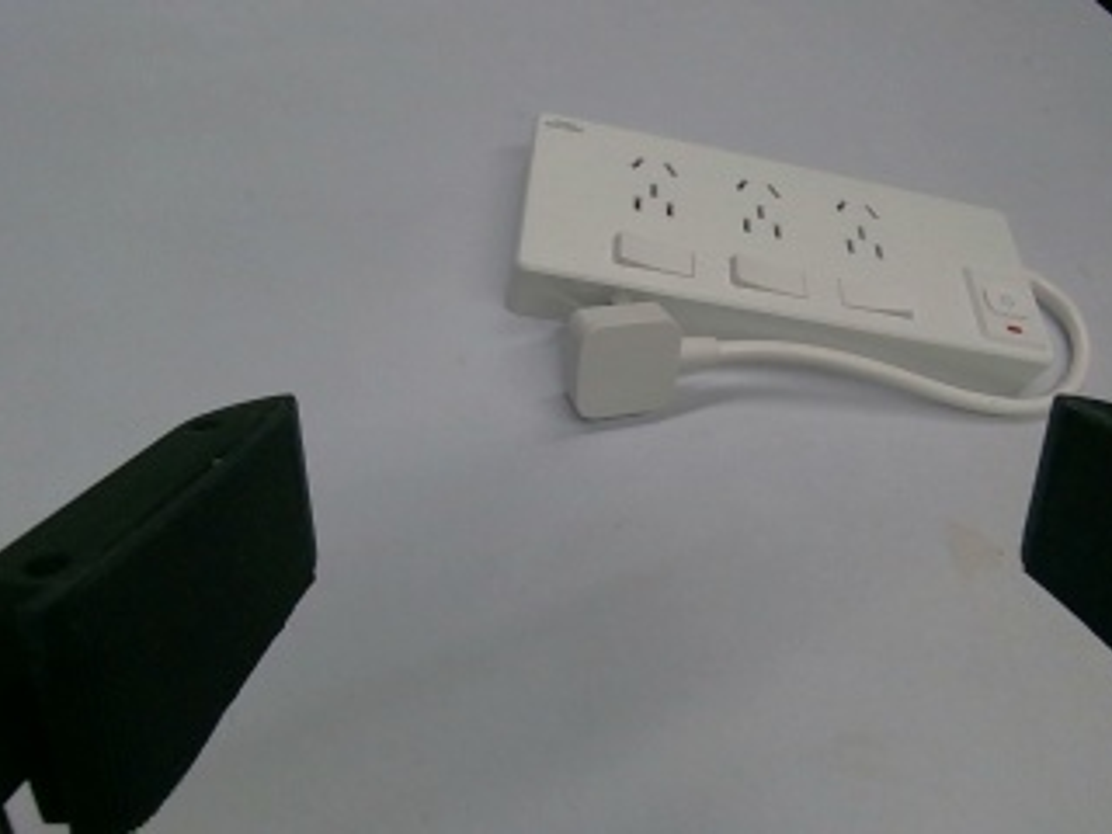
Depth to the switch at (641, 251), please. No need to be exact. Reply in plain English. -> Maybe 11 inches.
Checking: how far is the power strip from my camera right now? No need to be exact. Reply in plain English. -> The depth is 11 inches.
Tell me how far it is between the power strip at (780, 251) and the switch at (641, 251). No need to be exact. Reply in plain English. -> They're about 2 inches apart.
